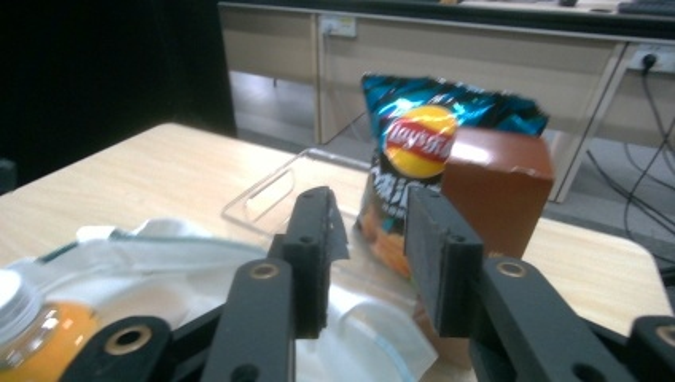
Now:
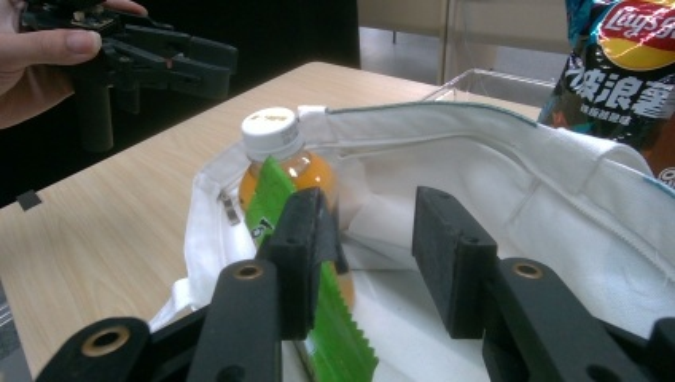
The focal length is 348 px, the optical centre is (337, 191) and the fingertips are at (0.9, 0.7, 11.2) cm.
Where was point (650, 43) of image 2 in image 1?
[421, 156]
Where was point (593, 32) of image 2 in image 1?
[381, 142]
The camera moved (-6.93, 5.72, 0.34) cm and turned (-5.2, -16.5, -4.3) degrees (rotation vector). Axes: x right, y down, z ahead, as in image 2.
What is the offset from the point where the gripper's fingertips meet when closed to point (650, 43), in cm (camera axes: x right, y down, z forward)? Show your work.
Match in image 1: (421, 156)
Lens distortion: small
With the camera's turn undone = (421, 156) rotated by (5.2, 16.5, 4.3) degrees = (545, 129)
Disparity in x = 545 - 650 = -105 px
Pixels from centre = 545 - 337 = 208 px
Depth = (focal length * move right - pixels from centre * move ahead) / disparity = (348 * (-6.93) - 208 * 0.34) / (-105) = (-2411.64 - 70.72) / (-105) = -2482.36 / (-105) = 23.6 cm
Right of the camera ~ 21.4 cm
Down from the camera ~ -10.1 cm
From the fingertips = (right, down, depth) - fingertips = (21.4, -10.1, 23.6) - (0.9, 0.7, 11.2) = (20.5, -10.8, 12.4) cm
If I closed now, would that point be between the fingertips? no
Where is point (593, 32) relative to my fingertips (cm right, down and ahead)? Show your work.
Match in image 1: (381, 142)
Lens distortion: small
With the camera's turn undone = (381, 142) rotated by (5.2, 16.5, 4.3) degrees = (497, 111)
Disparity in x = 497 - 593 = -96 px
Pixels from centre = 497 - 337 = 160 px
Depth = (focal length * move right - pixels from centre * move ahead) / disparity = (348 * (-6.93) - 160 * 0.34) / (-96) = (-2411.64 - 54.4) / (-96) = -2466.04 / (-96) = 25.7 cm
Right of the camera ~ 19.1 cm
Down from the camera ~ -11.9 cm
From the fingertips = (right, down, depth) - fingertips = (19.1, -11.9, 25.7) - (0.9, 0.7, 11.2) = (18.2, -12.6, 14.5) cm
If I closed now, would that point be between the fingertips? no
